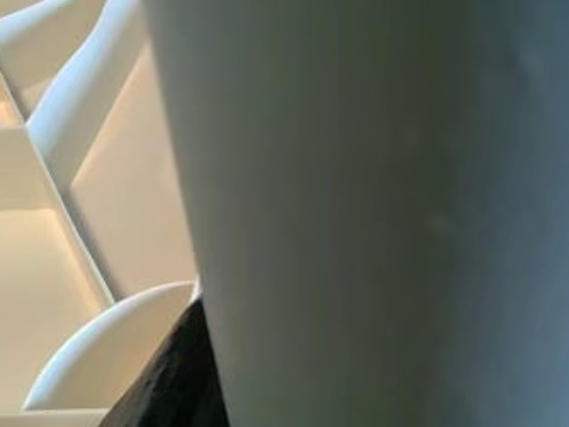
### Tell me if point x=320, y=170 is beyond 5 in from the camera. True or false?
False

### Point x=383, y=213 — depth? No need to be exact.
2 in or so.

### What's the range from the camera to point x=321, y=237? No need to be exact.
About 2 in.

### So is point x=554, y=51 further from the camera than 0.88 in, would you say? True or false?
True

